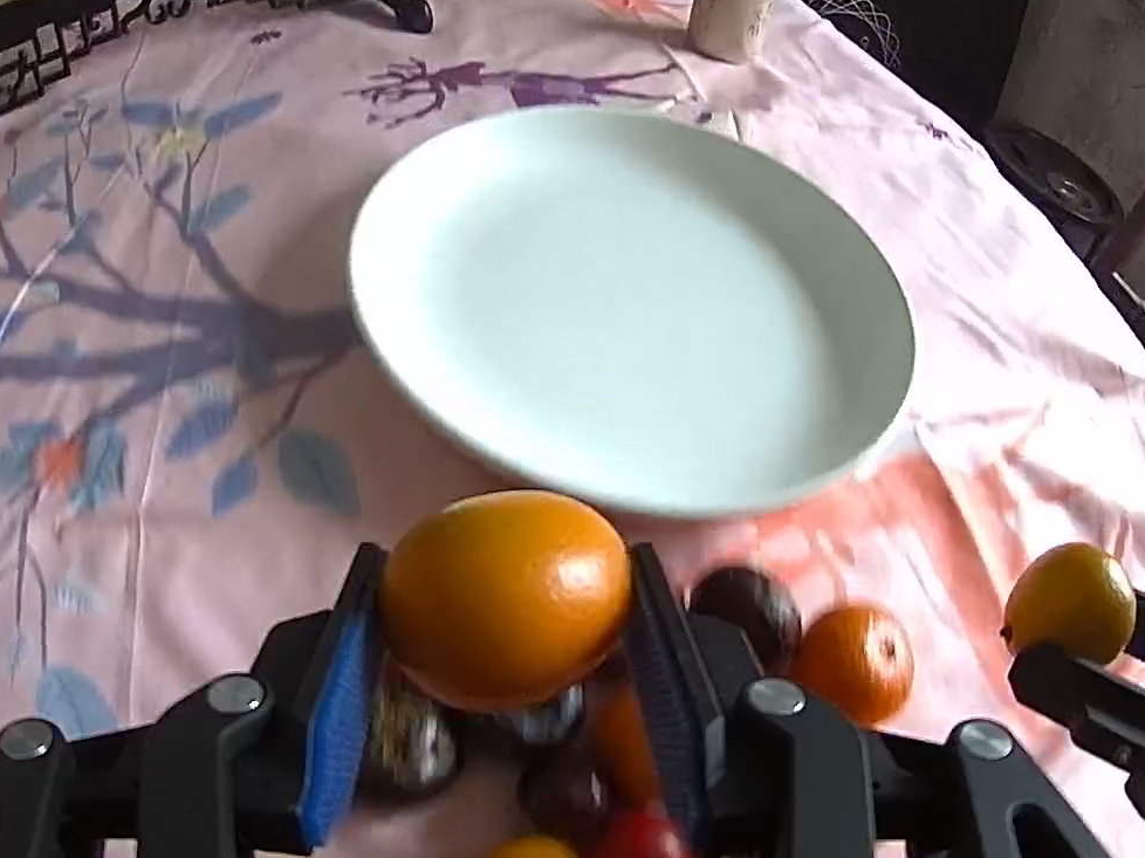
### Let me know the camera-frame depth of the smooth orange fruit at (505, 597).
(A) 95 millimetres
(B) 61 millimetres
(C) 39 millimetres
A

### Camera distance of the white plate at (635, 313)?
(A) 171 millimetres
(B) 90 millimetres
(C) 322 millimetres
C

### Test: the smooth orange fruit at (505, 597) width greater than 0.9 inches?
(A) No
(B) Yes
B

